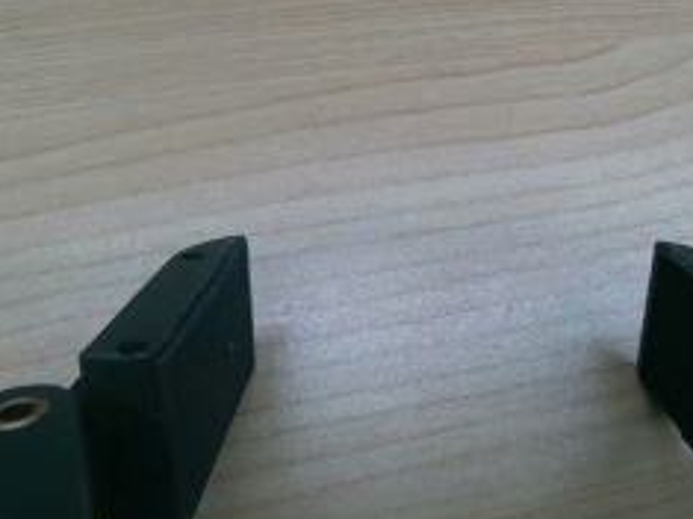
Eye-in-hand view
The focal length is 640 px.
Camera-to-point (69, 84) range?

0.148 meters

Can you tell how far point (331, 384) is from the camera?

0.113 meters

Point (408, 396) from point (614, 482), distance?

0.037 meters

Is point (614, 482) nearer the camera than point (66, 266) is?

yes

Estimate depth: point (470, 429).

0.108 meters

